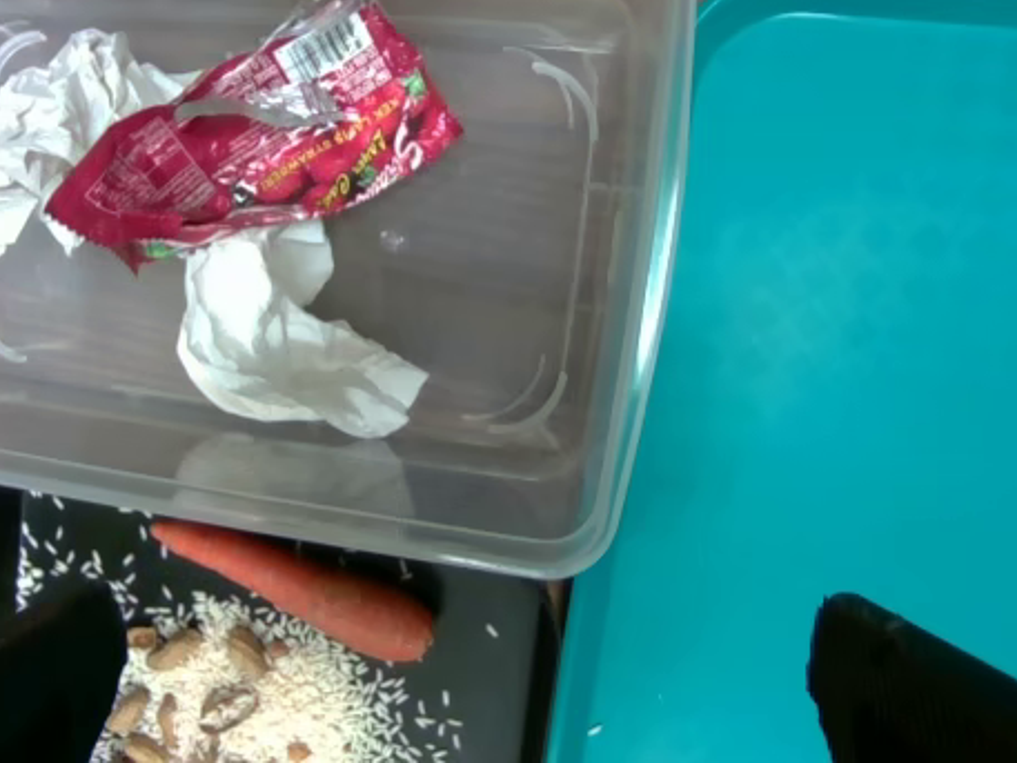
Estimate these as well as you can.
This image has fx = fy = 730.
object width the red wrapper: 5.9 cm
camera depth of the carrot: 29.9 cm
est. length of the red wrapper: 12.7 cm
the black tray camera distance: 30.9 cm
the red wrapper range from camera: 26.0 cm
